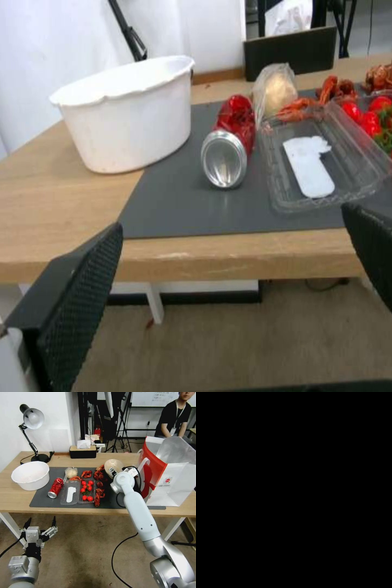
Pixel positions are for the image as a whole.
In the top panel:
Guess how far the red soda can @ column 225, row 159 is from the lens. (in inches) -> ~12.2 inches
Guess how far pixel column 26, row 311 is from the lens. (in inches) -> ~2.9 inches
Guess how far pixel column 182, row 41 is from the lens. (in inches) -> ~32.5 inches
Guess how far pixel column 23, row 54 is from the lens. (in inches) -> ~36.8 inches
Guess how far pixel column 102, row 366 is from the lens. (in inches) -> ~42.0 inches
